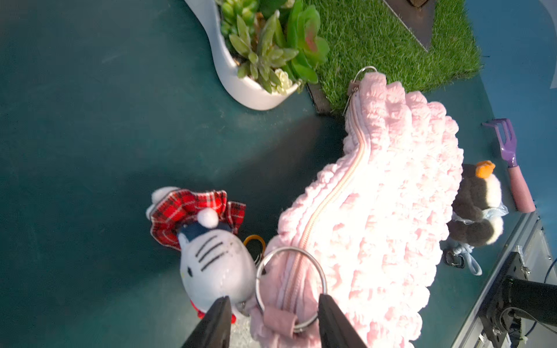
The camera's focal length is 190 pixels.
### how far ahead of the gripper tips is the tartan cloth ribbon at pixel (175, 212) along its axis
3.7 centimeters.

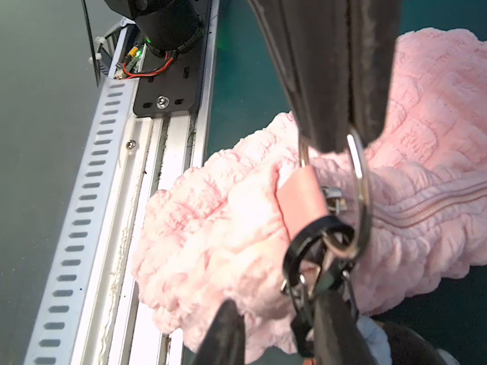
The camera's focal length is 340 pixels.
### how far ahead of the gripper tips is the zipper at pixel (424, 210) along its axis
7.5 centimeters.

